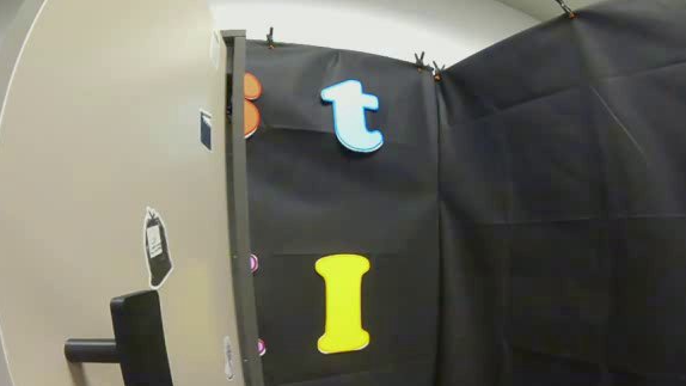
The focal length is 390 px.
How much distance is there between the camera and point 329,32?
122.7cm

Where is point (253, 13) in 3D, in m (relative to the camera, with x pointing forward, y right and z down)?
(1.158, -0.276, -0.702)

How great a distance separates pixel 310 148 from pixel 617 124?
77.4 cm

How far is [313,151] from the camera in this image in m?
1.072

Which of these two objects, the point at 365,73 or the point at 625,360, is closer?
the point at 625,360

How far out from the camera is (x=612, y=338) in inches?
25.31

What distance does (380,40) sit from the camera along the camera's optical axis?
1285 mm

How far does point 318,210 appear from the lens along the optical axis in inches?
40.85

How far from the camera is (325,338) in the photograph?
0.960 metres

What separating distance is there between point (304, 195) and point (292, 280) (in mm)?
257

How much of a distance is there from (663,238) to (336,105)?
0.915 m

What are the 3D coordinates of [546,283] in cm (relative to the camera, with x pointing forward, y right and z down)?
(82.4, 49.0, 22.1)

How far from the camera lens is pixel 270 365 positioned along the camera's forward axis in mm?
894

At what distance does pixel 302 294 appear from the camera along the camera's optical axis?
3.182ft

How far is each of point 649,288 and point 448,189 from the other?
666mm

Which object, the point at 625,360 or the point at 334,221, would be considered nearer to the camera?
the point at 625,360

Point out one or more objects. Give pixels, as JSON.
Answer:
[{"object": "black bar handle", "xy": [146, 375]}, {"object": "pale shoe cabinet door", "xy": [83, 232]}]

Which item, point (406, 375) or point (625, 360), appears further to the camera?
point (406, 375)
